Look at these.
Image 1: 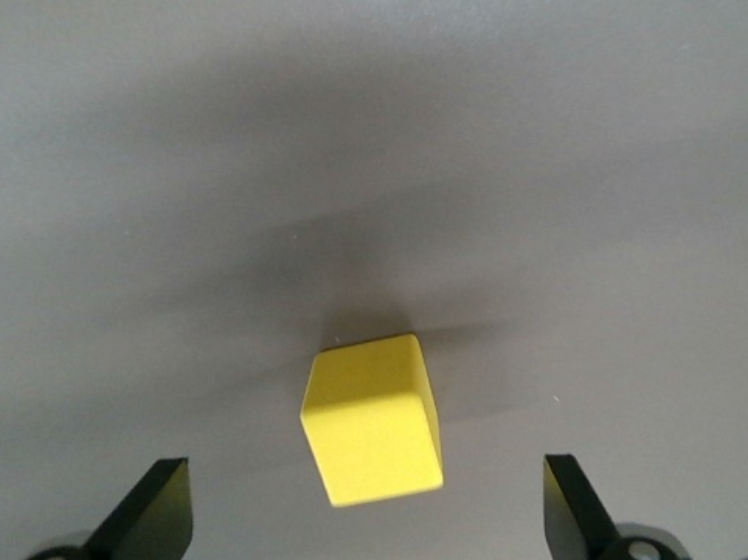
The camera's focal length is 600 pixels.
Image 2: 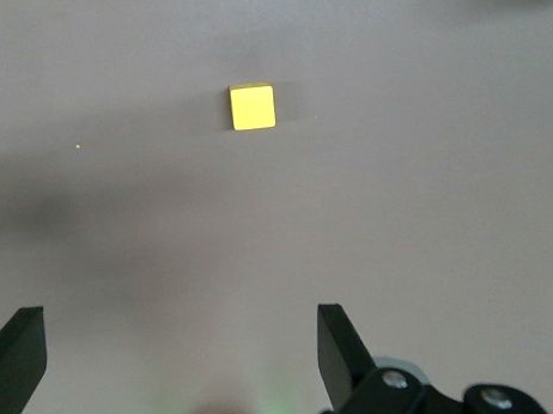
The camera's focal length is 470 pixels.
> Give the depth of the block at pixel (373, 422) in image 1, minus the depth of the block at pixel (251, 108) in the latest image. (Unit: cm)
-30.7 cm.
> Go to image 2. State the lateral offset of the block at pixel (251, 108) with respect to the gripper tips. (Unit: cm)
Right 6.2 cm.
